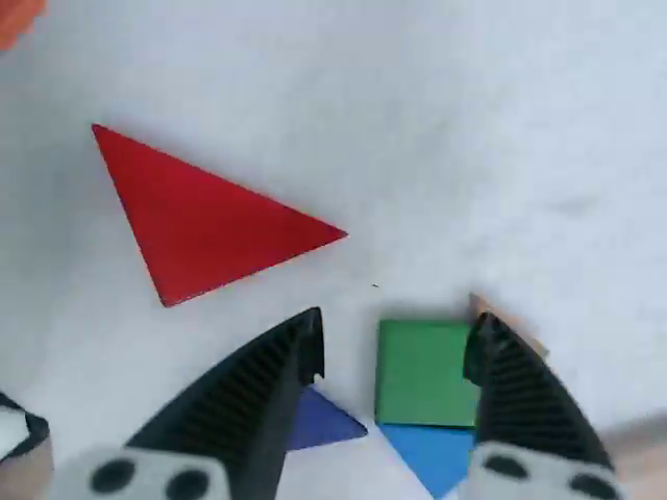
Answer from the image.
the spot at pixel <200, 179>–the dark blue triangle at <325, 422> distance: 10 cm
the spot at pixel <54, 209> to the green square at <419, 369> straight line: 14 cm
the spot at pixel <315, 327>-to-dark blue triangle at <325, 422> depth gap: 5 cm
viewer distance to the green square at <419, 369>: 17 cm
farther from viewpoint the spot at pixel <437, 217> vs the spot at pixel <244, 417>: the spot at pixel <437, 217>
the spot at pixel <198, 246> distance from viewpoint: 17 cm
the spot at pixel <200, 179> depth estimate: 16 cm
